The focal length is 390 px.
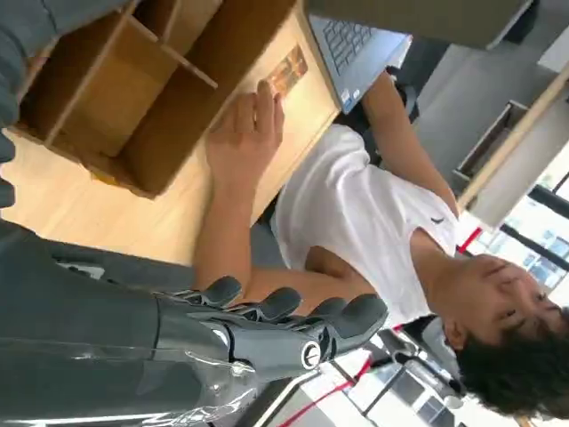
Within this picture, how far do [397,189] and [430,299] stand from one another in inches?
9.46

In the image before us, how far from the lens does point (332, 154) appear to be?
0.891m

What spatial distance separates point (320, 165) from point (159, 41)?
649 mm

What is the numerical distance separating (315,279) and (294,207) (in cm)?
21.7

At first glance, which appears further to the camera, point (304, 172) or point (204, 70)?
point (304, 172)

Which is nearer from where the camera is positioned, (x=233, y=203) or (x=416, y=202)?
(x=233, y=203)

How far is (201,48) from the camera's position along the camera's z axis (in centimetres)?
31.6

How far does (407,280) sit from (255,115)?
47.7 centimetres

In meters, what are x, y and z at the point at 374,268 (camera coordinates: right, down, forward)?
(0.179, 0.109, 0.774)

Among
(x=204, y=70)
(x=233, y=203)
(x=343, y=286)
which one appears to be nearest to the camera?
(x=204, y=70)

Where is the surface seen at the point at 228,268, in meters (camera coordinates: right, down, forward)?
(-0.087, 0.084, 0.587)

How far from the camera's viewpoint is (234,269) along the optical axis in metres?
0.594

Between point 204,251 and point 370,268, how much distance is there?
1.152 feet

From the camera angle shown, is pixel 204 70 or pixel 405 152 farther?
pixel 405 152

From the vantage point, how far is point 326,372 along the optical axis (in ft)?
18.813

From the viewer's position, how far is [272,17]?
287mm

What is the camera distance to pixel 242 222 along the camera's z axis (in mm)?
570

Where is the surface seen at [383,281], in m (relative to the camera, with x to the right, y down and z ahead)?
(0.196, 0.135, 0.770)

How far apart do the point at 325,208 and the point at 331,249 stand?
0.093 m

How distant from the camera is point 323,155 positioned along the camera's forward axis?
34.92 inches

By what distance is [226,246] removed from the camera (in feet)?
1.887

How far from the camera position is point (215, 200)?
556 millimetres

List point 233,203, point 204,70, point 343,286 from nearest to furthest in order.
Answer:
point 204,70 < point 233,203 < point 343,286
